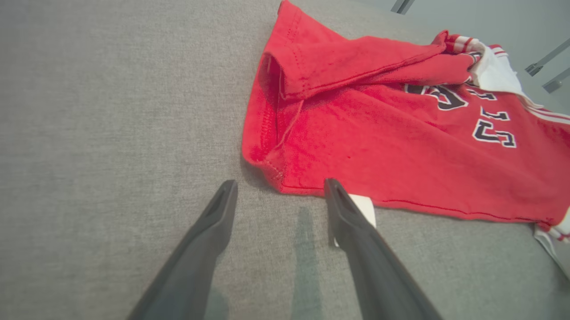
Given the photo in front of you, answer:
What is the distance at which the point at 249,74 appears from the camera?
0.164 meters

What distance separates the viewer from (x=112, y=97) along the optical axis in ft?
0.410

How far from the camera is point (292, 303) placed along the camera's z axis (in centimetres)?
10.8

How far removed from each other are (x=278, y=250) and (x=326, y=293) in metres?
0.034

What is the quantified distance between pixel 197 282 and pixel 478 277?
0.192 m

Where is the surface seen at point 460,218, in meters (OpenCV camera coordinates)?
(0.130, 0.035, 0.158)

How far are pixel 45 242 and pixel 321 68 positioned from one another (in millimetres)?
169

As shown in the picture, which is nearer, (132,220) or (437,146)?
(132,220)

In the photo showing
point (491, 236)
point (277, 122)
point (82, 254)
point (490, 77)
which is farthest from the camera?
point (490, 77)

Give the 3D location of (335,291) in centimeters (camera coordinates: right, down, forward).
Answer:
(2.7, 6.5, 11.6)

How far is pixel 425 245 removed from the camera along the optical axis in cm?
14.5

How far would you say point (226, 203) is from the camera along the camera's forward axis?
0.085 meters

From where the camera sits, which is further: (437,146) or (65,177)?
(437,146)

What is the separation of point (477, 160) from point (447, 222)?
0.065m

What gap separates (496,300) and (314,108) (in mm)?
195

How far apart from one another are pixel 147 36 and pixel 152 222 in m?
0.142

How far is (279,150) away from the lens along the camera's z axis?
0.130 metres

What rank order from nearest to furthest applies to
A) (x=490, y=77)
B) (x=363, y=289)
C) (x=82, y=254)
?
1. (x=363, y=289)
2. (x=82, y=254)
3. (x=490, y=77)

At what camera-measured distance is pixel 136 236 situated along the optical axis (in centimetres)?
9.9

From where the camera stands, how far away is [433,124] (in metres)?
0.190

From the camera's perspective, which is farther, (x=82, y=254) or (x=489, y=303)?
(x=489, y=303)

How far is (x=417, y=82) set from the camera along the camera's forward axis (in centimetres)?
19.9

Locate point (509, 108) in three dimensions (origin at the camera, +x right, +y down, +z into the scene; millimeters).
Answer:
(263, -74, 243)
